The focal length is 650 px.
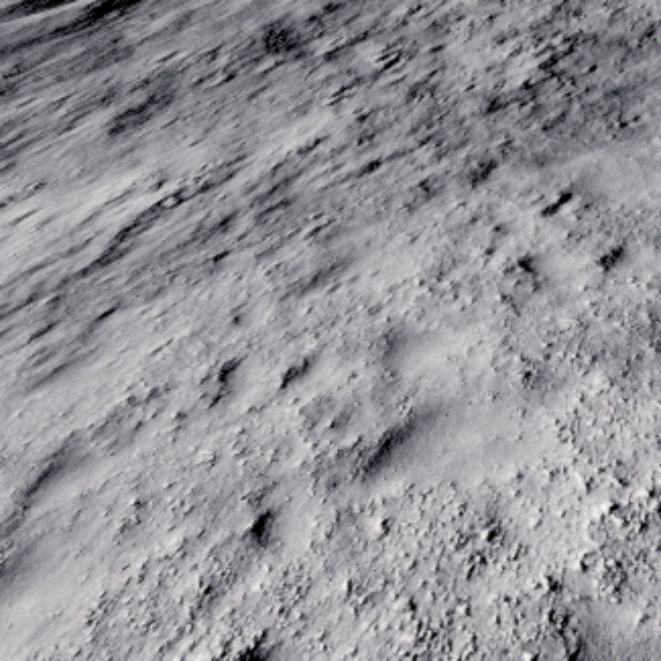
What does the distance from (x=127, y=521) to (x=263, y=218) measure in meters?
7.76

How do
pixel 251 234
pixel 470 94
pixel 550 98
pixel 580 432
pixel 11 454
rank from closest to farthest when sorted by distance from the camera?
1. pixel 580 432
2. pixel 11 454
3. pixel 251 234
4. pixel 550 98
5. pixel 470 94

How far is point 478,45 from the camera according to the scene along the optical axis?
20040 mm

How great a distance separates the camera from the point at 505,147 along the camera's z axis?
12.8m

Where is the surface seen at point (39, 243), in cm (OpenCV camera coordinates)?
(-726, -223, 1605)

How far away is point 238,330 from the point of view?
9.25m

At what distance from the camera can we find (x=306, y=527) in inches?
226

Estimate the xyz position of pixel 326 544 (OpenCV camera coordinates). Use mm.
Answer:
(-35, 1672, 5512)

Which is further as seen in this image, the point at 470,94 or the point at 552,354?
the point at 470,94

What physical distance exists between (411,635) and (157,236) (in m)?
11.1

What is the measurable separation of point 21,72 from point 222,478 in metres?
41.5

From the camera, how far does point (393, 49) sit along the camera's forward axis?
73.2 ft

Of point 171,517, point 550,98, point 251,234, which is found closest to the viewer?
point 171,517

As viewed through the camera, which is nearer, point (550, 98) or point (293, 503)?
point (293, 503)

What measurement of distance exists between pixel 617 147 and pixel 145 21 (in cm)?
3883

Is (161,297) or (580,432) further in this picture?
(161,297)

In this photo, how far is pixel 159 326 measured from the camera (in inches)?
400

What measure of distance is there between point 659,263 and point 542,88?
9.32 m

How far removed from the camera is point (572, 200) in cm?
988

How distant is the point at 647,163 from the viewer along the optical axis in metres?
10.4

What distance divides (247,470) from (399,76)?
1634cm

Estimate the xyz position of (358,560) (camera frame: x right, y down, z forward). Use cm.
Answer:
(22, 172, 527)

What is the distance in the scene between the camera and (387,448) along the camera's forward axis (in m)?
6.28
